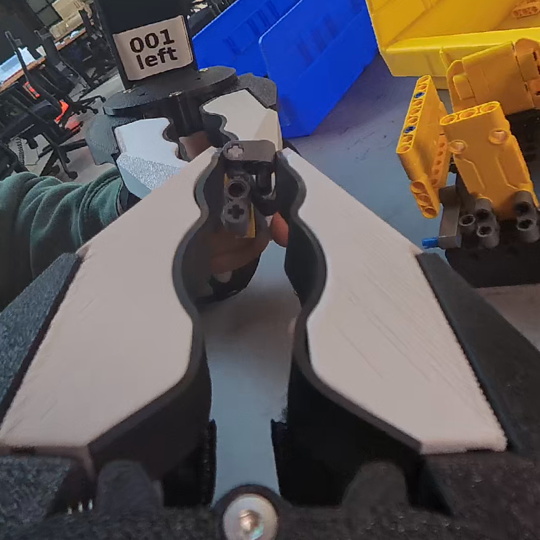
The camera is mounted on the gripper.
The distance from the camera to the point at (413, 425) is 0.069 m.
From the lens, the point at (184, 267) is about 0.094 m away.
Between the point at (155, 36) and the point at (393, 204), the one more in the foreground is the point at (155, 36).
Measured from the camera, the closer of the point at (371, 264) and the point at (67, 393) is the point at (67, 393).
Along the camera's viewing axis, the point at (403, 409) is 0.071 m out.
